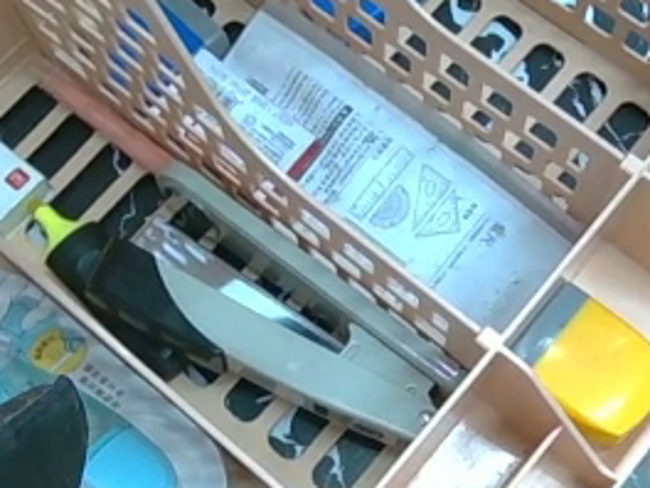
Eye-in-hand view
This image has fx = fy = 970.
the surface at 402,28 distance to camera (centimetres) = 37
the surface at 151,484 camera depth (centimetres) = 35
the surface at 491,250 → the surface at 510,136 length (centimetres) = 5
